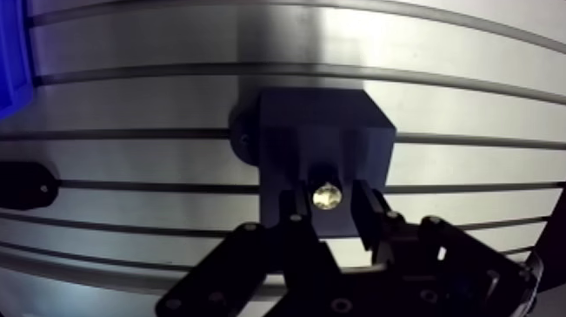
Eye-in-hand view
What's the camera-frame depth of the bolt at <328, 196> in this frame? 18.0 cm
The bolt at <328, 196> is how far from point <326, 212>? 1.7 cm
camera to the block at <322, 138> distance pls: 17.4 cm
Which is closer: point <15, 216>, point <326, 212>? point <326, 212>
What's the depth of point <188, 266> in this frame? 32.1 cm
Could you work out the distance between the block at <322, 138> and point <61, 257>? 33.3 cm
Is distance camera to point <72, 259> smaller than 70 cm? yes
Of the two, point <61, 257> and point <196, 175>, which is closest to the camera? point <196, 175>
